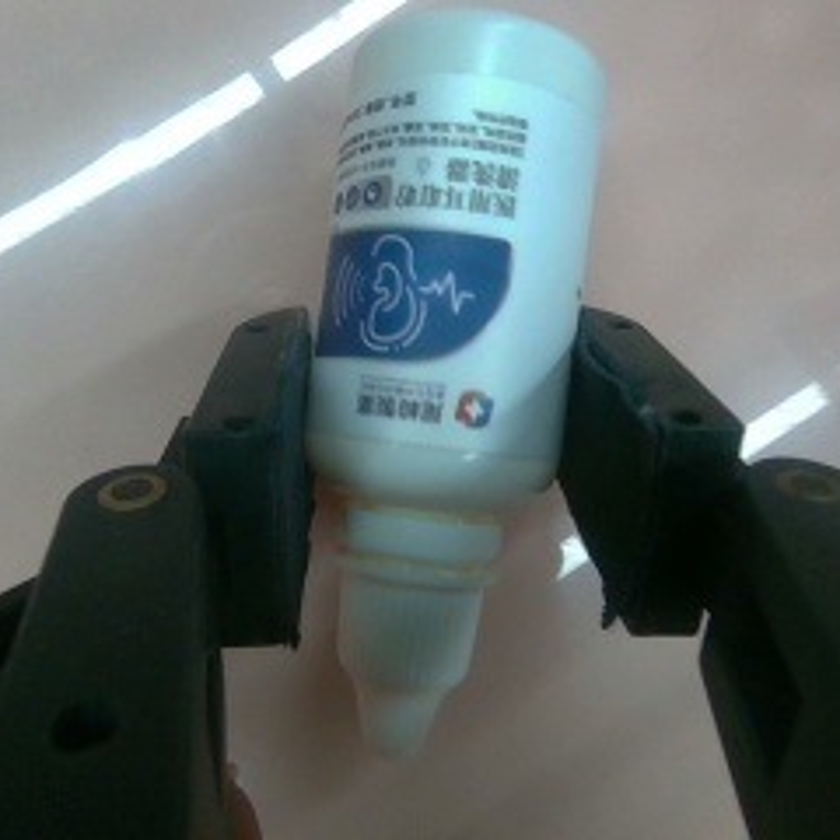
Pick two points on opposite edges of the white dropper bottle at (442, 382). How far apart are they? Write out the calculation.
Real size ~ 3.0 cm
Endpoints: (315, 367), (565, 398)
Size in pixels = sqrt((565 - 315)**2 + (398 - 367)**2) = 252 px
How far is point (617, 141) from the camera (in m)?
0.111
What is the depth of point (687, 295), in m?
0.113
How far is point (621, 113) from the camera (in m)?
0.111
